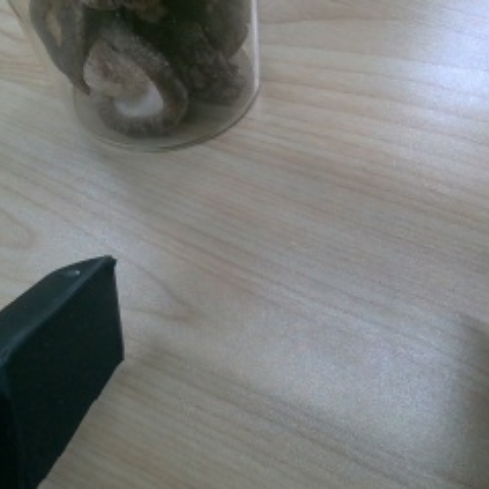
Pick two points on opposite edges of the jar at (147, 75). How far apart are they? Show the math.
Actual size ≈ 5.8 cm
Edge pixels: (51, 75), (257, 75)
Size in pixels = 257 - 51 = 206 px
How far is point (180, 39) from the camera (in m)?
0.112
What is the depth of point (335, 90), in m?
0.146
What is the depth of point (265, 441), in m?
0.092
